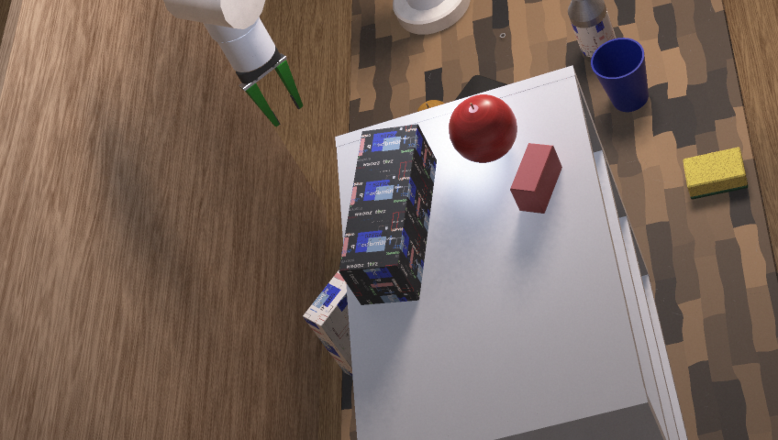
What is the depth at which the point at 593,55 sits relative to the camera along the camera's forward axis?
2.205 m

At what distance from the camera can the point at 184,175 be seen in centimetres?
245.5

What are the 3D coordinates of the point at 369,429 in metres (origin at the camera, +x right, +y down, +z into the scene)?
(-0.021, 0.225, 1.504)

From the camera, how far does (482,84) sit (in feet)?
7.793

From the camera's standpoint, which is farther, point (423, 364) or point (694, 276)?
point (694, 276)

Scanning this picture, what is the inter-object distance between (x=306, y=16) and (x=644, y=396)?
2.320 m

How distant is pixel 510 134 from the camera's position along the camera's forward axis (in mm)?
1621

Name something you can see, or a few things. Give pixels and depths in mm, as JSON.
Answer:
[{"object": "cup", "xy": [622, 72], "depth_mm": 2254}, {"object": "sponge", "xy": [715, 173], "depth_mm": 2074}]

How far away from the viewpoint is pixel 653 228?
209.6 cm

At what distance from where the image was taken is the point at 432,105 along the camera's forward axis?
232.1 cm

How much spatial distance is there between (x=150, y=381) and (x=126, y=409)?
0.098 m

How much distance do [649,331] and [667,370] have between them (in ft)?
0.497

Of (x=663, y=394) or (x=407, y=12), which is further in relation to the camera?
(x=407, y=12)

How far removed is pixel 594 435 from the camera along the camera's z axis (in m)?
1.453

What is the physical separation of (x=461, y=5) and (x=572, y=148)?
904mm

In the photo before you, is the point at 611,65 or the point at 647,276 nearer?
the point at 647,276

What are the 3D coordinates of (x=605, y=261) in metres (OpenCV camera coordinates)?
(0.235, 0.045, 1.525)

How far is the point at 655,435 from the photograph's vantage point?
1.463 m
